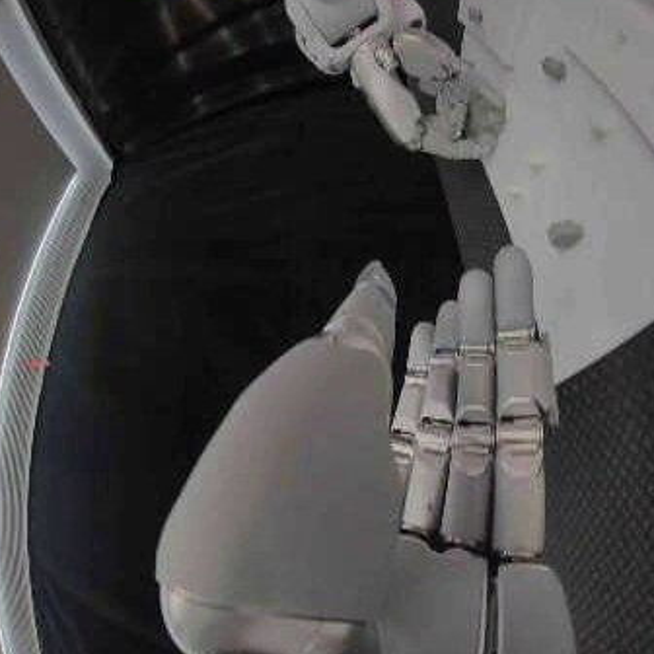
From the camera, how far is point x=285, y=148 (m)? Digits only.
1.106

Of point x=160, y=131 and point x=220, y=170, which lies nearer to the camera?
point x=220, y=170

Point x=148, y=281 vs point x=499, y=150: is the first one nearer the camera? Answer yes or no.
no

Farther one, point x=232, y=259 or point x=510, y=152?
point x=232, y=259

